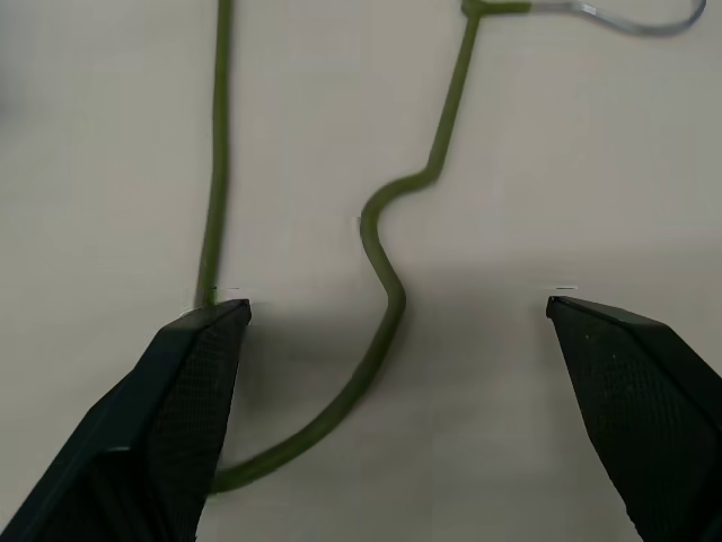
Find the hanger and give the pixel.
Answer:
[390, 283]

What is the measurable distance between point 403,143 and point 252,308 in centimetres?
6.0

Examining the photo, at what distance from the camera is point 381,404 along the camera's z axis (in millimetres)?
101

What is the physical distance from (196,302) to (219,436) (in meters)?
0.037

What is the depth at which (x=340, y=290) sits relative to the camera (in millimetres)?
110

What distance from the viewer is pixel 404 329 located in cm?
10.8

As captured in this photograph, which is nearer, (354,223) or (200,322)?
(200,322)

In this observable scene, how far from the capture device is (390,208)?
0.117 meters

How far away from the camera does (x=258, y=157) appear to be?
120 millimetres

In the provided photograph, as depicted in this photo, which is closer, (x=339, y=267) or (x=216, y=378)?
(x=216, y=378)

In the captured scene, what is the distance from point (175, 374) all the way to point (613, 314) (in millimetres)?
77

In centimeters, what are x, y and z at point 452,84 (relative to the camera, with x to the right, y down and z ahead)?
(2.8, -5.6, 13.0)

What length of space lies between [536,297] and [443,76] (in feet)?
0.229

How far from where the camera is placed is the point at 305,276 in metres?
0.111

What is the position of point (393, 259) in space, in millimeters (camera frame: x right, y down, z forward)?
(9, -4, 113)

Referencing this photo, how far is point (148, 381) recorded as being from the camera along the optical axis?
6.3 centimetres

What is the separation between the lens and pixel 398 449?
97mm
